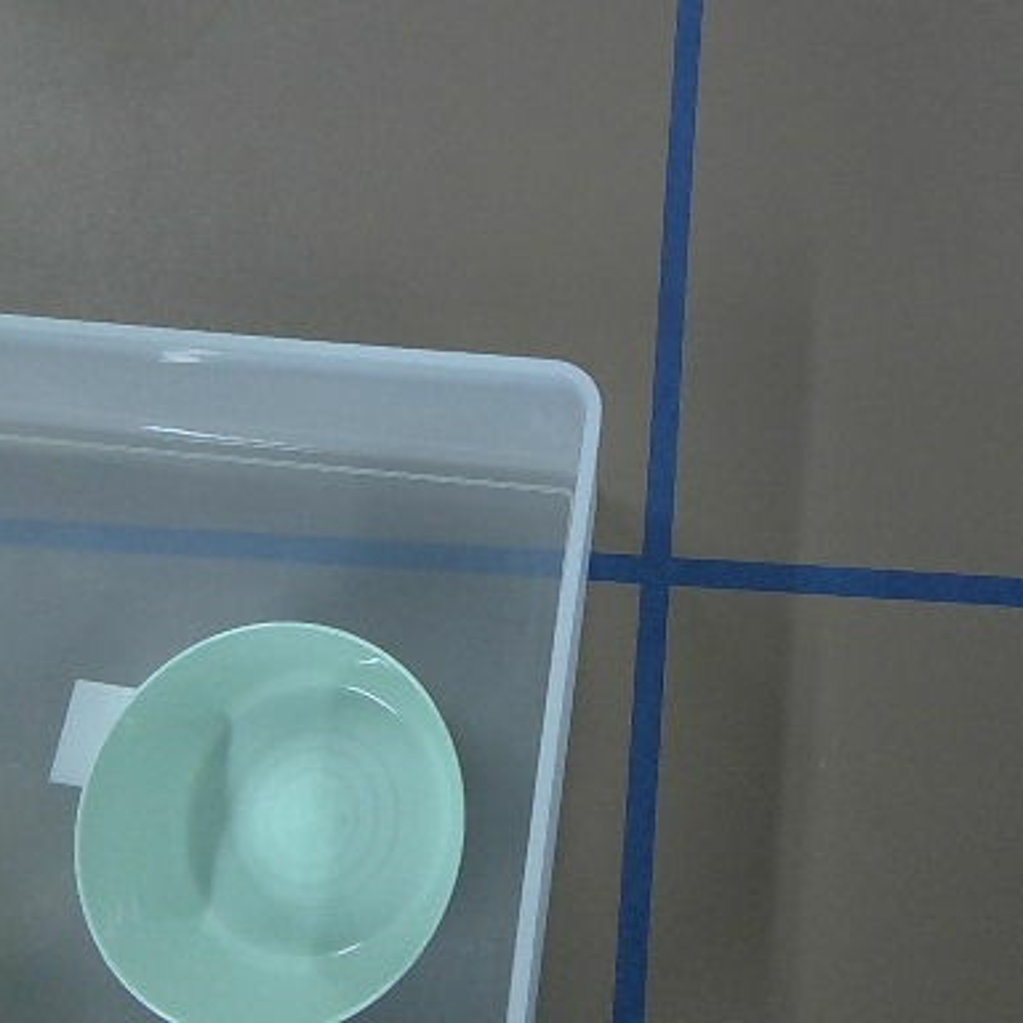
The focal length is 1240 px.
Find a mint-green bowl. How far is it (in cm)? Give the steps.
Location: (270, 816)
Opposite edges: (78, 823), (462, 823)
Apparent size = 462 − 78 = 384 px
True size ≈ 11.7 cm
Depth = focal length × true size / apparent size = 1240 × 11.7 / 384 = 37.8 cm
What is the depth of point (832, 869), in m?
0.397
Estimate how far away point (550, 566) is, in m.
0.432
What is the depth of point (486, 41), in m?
0.494
